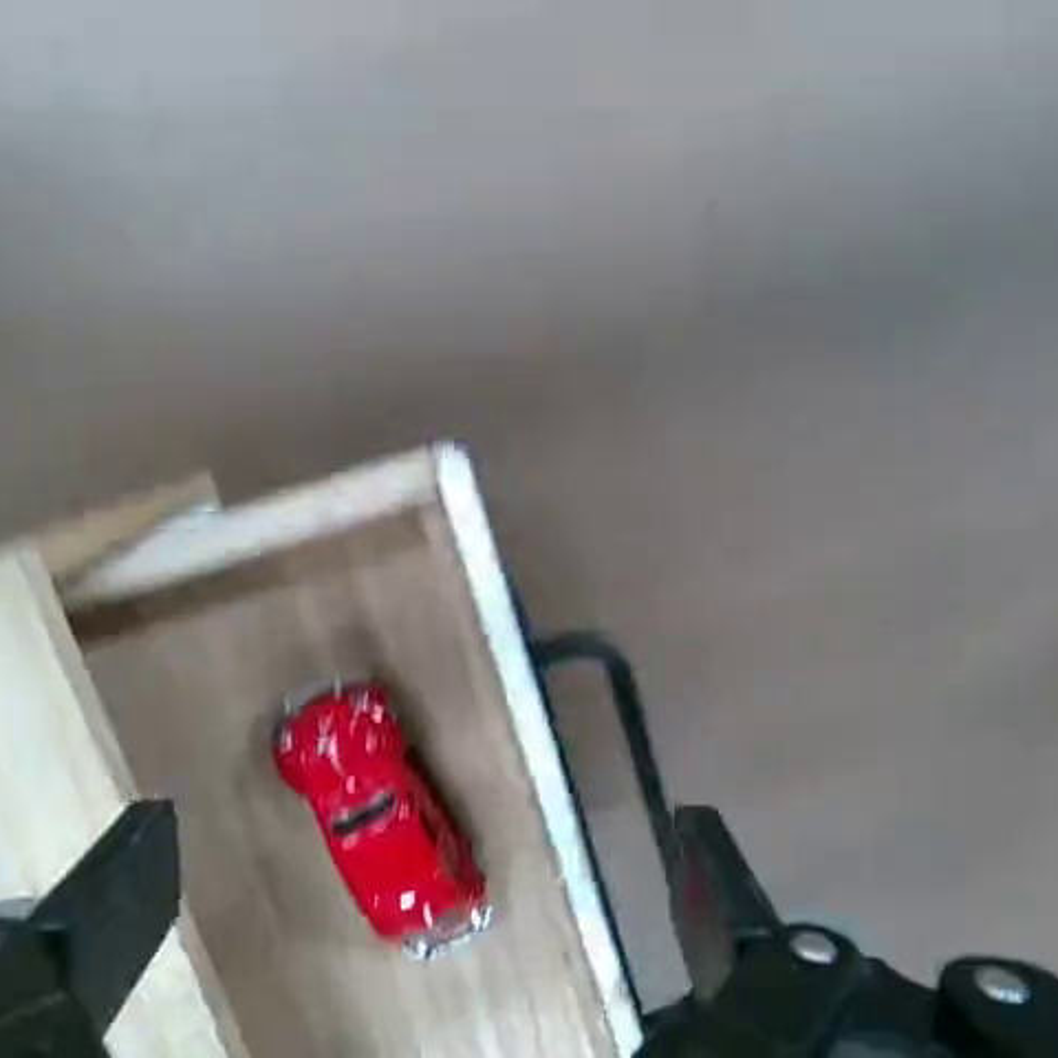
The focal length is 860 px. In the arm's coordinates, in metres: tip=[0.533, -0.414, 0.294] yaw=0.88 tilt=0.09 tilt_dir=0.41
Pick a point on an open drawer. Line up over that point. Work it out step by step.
Open drawer: pixel (494, 660)
Where the gripper would land: (423, 545)
Error right in the image ≈ 0.024 m
Error up in the image ≈ -0.014 m
Image right, in the arm's axes = (cos(yaw), sin(yaw)) = (cos(0.88), sin(0.88)) = (0.637, 0.771)
Image up, in the arm's axes = (-sin(yaw), cos(yaw)) = (-0.771, 0.637)
Move = error right · image right + error up · image up = 0.024 · (0.637, 0.771) + (-0.014) · (-0.771, 0.637) = (0.026, 0.010) m
Target = tip + move = (0.533, -0.414) + (0.026, 0.010) = (0.559, -0.404) m
Distance to move = √(0.026² + 0.010²) = 0.028 m
Lined up to begin with (within 0.02 m)? 0.028 ≥ 0.02, so no
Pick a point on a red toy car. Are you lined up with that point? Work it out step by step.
Red toy car: pixel (378, 816)
Where the gripper would land: (423, 545)
Error right in the image ≈ -0.019 m
Error up in the image ≈ -0.079 m
Image right, in the arm's axes = (cos(yaw), sin(yaw)) = (cos(0.88), sin(0.88)) = (0.637, 0.771)
Image up, in the arm's axes = (-sin(yaw), cos(yaw)) = (-0.771, 0.637)
Move = error right · image right + error up · image up = -0.019 · (0.637, 0.771) + (-0.079) · (-0.771, 0.637) = (0.049, -0.065) m
Target = tip + move = (0.533, -0.414) + (0.049, -0.065) = (0.582, -0.479) m
Distance to move = √(0.049² + (-0.065)²) = 0.081 m
Lined up (within 0.02 m)? 0.081 ≥ 0.02, so no
